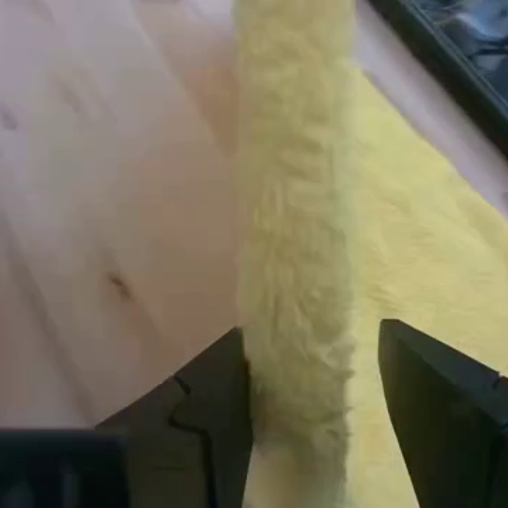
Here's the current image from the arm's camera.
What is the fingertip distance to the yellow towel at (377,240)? 4.4 inches.
